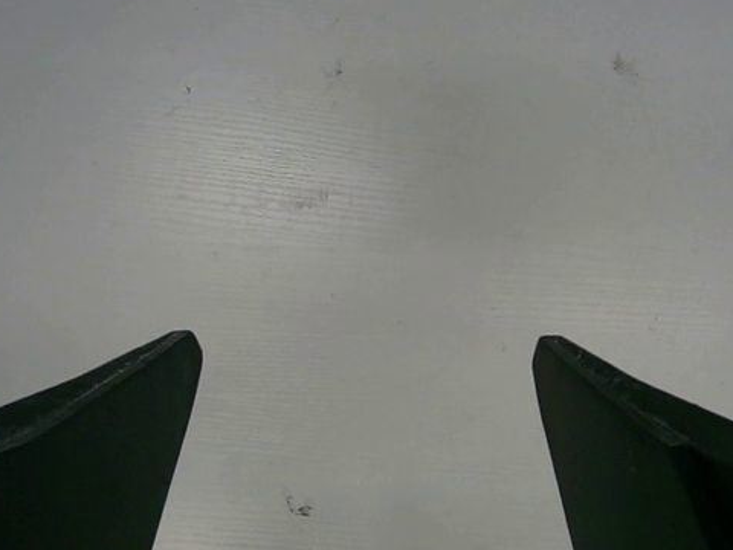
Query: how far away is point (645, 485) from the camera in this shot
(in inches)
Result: 3.4 inches from the camera.
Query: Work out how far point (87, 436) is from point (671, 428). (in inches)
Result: Approximately 3.6 inches.
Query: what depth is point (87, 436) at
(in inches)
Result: I'd estimate 3.8 inches.
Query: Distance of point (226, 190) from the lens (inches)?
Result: 14.8 inches, roughly.
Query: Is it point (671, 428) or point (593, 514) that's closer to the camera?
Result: Point (671, 428) is the nearer one.
